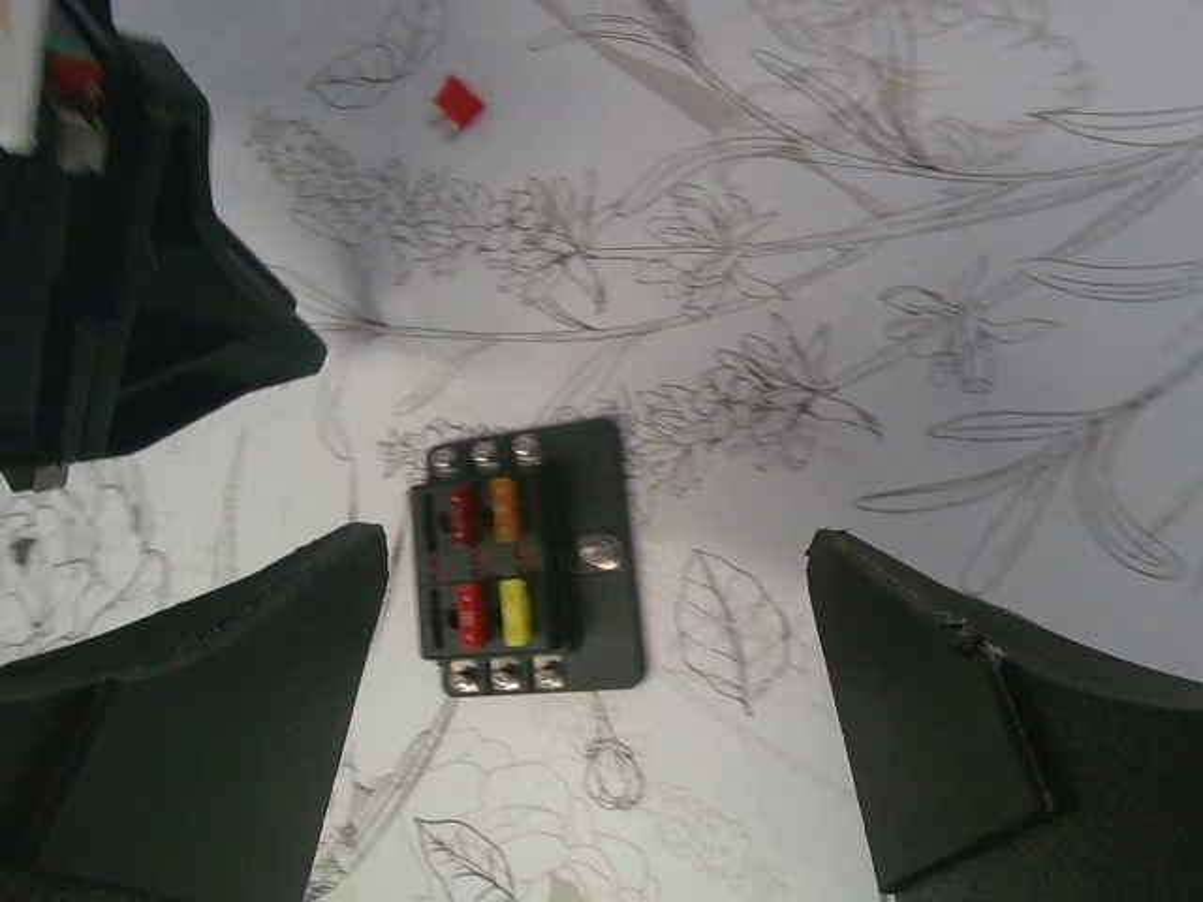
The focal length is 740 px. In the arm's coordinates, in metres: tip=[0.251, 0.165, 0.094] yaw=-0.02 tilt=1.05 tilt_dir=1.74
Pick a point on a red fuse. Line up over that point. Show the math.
Red fuse: at (470, 606)
Going straight down, the gripper lands at: (677, 550)
Gap right in the picture ≈ -0.058 m
Gap up in the picture ≈ -0.016 m
Picture right, in the arm's axes = (cos(yaw), sin(yaw)) = (cos(-0.02), sin(-0.02)) = (1.000, -0.020)
Picture up, in the arm's axes = (-sin(yaw), cos(yaw)) = (0.020, 1.000)
Move = gap right × picture right + gap up × picture up = -0.058 × (1.000, -0.020) + (-0.016) × (0.020, 1.000) = (-0.058, -0.015) m
Target = tip + move = (0.251, 0.165) + (-0.058, -0.015) = (0.193, 0.150) m
Distance to move = √((-0.058)² + (-0.015)²) = 0.060 m
Lined up before moving (within 0.02 m)? 0.060 ≥ 0.02, so no
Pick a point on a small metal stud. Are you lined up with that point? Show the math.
Small metal stud: at (598, 553)
Going straight down, the gripper lands at: (677, 550)
Gap right in the picture ≈ -0.025 m
Gap up in the picture ≈ 0.000 m
Picture right, in the arm's axes = (cos(yaw), sin(yaw)) = (cos(-0.02), sin(-0.02)) = (1.000, -0.020)
Picture up, in the arm's axes = (-sin(yaw), cos(yaw)) = (0.020, 1.000)
Move = gap right × picture right + gap up × picture up = -0.025 × (1.000, -0.020) + 0.000 × (0.020, 1.000) = (-0.025, 0.001) m
Target = tip + move = (0.251, 0.165) + (-0.025, 0.001) = (0.226, 0.166) m
Distance to move = √((-0.025)² + 0.001²) = 0.025 m
Lined up (within 0.02 m)? 0.025 ≥ 0.02, so no
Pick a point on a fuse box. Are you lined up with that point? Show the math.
Fuse box: at (523, 562)
Going straight down, the gripper lands at: (677, 550)
Gap right in the picture ≈ -0.044 m
Gap up in the picture ≈ -0.004 m
Picture right, in the arm's axes = (cos(yaw), sin(yaw)) = (cos(-0.02), sin(-0.02)) = (1.000, -0.020)
Picture up, in the arm's axes = (-sin(yaw), cos(yaw)) = (0.020, 1.000)
Move = gap right × picture right + gap up × picture up = -0.044 × (1.000, -0.020) + (-0.004) × (0.020, 1.000) = (-0.044, -0.003) m
Target = tip + move = (0.251, 0.165) + (-0.044, -0.003) = (0.207, 0.162) m
Distance to move = √((-0.044)² + (-0.003)²) = 0.044 m
Lined up (within 0.02 m)? 0.044 ≥ 0.02, so no
